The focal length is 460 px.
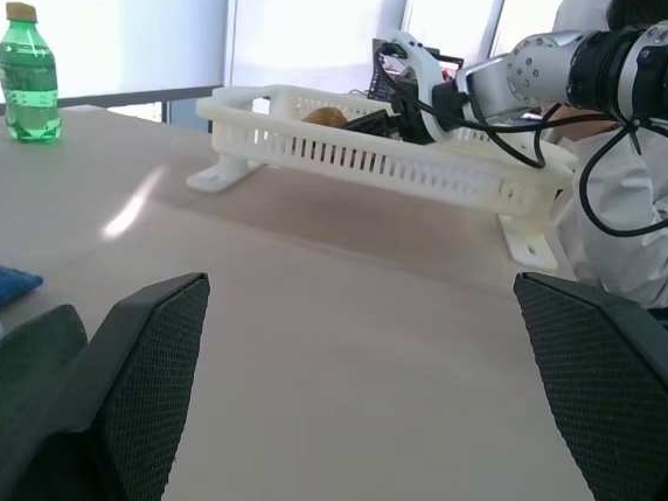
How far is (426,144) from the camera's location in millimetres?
489

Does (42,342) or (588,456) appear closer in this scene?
(588,456)

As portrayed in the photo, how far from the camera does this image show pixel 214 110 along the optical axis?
0.426 m

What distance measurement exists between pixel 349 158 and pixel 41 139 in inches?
17.07

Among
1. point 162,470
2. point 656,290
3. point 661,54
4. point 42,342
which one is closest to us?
point 162,470

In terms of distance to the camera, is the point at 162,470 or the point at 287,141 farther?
the point at 287,141

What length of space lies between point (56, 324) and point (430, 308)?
0.812ft

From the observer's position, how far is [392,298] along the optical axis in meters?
0.357

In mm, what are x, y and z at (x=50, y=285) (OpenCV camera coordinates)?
(-194, 24, 307)

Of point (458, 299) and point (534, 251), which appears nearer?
point (458, 299)

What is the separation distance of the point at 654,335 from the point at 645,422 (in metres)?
0.013

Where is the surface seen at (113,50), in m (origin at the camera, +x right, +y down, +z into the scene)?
(-0.501, -0.457, 1.025)

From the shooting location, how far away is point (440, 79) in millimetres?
457

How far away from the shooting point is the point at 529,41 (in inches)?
15.18

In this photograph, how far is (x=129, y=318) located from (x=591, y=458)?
78 mm

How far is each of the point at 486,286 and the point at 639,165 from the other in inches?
15.76

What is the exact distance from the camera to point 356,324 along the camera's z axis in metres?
0.315

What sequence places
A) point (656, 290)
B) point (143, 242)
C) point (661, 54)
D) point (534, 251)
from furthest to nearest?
1. point (656, 290)
2. point (534, 251)
3. point (143, 242)
4. point (661, 54)

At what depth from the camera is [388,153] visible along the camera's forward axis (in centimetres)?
40.1

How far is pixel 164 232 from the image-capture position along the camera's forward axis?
0.405 metres

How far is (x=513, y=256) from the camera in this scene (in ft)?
1.498

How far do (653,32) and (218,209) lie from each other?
1.256ft

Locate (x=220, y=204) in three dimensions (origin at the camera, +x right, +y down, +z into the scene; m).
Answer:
(-0.120, -0.048, 0.482)
